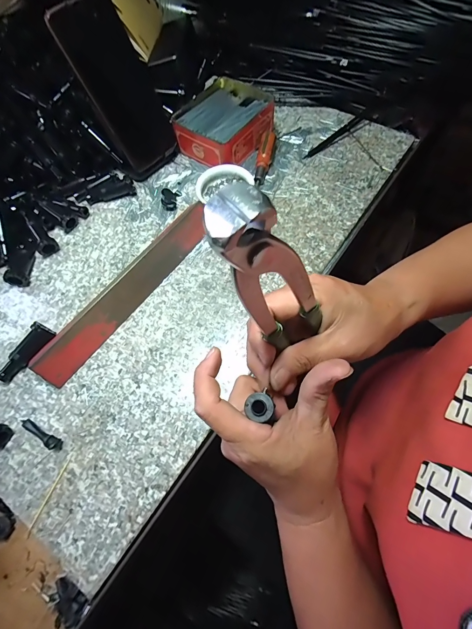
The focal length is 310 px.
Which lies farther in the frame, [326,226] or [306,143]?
[306,143]

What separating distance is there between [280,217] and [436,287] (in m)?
0.212

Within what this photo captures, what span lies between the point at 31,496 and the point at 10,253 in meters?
0.271

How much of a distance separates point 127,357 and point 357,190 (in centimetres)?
35.8

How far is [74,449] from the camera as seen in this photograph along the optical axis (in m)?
0.294

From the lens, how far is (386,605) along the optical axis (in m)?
0.206

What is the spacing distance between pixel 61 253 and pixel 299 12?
0.499 m

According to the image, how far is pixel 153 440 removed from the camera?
0.292 meters

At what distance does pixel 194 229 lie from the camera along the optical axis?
389 mm

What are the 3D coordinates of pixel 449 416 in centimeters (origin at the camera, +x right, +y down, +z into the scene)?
(15.1, 7.2, 22.0)

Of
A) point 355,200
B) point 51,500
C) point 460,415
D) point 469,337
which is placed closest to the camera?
point 460,415

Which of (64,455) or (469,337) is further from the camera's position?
(64,455)

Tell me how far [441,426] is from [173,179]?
0.421 metres

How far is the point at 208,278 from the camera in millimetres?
367

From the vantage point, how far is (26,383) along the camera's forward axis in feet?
1.070

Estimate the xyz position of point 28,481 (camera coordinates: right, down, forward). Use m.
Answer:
(-0.190, 0.153, 0.285)

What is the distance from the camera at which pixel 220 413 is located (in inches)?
7.38

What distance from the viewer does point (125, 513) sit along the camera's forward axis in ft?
0.881

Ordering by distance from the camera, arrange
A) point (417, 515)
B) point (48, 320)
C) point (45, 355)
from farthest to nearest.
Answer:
point (48, 320) > point (45, 355) > point (417, 515)

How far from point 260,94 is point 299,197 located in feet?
0.575

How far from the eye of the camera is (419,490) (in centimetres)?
20.2

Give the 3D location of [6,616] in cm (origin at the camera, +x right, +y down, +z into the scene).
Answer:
(-19.5, 25.6, 26.4)

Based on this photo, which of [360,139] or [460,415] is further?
[360,139]
